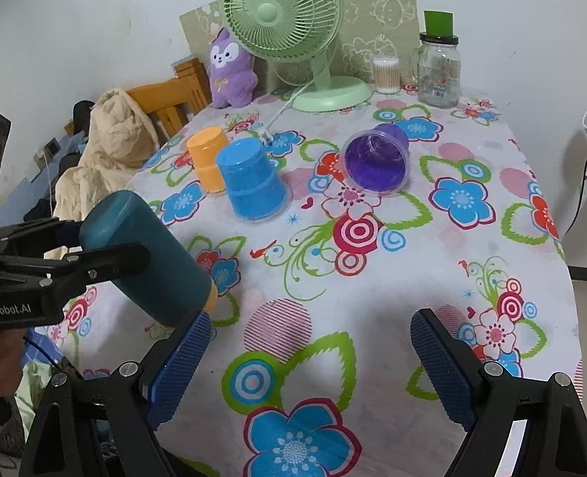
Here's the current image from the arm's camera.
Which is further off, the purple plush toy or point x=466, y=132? the purple plush toy
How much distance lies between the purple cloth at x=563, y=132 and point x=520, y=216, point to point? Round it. I can't see the purple cloth here.
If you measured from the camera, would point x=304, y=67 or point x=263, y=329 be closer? point x=263, y=329
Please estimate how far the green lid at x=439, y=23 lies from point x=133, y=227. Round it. 51 cm
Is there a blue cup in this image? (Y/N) Y
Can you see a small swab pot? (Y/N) Y
